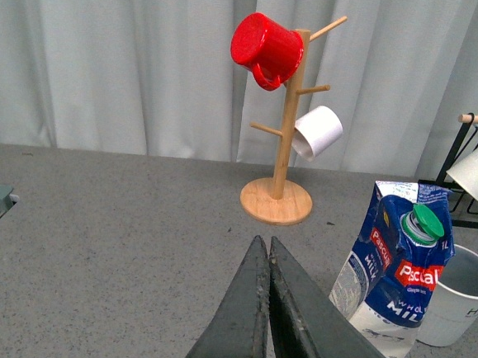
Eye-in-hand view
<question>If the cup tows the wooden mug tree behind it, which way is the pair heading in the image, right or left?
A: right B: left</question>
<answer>A: right</answer>
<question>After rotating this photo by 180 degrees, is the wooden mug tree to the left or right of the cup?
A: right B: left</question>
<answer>A: right</answer>
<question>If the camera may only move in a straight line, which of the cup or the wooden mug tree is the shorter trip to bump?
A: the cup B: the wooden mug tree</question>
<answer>A: the cup</answer>
